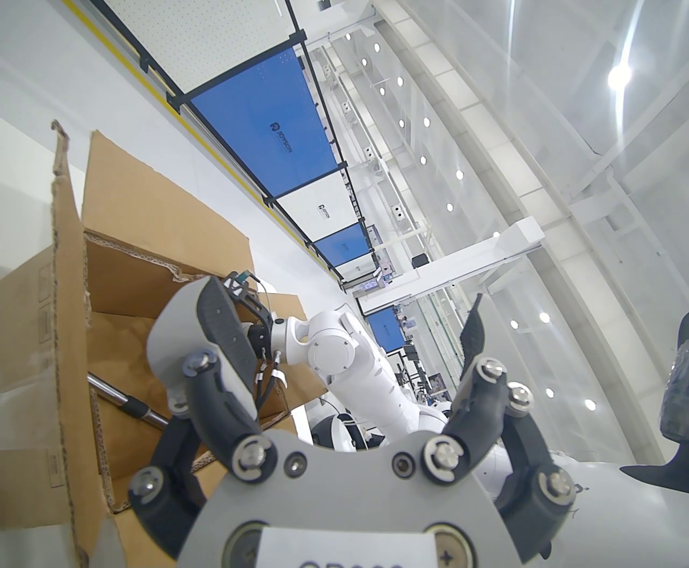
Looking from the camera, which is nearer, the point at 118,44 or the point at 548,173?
the point at 118,44

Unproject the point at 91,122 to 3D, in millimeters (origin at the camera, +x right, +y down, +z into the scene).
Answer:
(-1279, -794, 1155)

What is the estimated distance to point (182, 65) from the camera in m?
1.736

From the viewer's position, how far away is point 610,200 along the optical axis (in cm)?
374.5

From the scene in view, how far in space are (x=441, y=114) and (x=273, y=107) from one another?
192.86 inches

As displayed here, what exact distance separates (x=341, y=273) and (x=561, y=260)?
4096 millimetres

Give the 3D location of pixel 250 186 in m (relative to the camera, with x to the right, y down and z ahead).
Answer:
(-1.129, -1.100, 2.841)

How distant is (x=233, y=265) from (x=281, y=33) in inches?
87.41

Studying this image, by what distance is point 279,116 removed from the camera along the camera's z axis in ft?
7.626

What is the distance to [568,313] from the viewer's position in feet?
15.489

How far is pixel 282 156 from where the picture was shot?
271.8cm

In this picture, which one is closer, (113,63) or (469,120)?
(113,63)

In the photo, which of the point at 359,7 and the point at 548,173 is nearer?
the point at 548,173

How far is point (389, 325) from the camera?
6.207 metres

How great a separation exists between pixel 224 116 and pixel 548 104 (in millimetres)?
4953

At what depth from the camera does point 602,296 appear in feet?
13.752

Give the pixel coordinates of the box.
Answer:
(135,260)

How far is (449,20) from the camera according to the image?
4808 millimetres
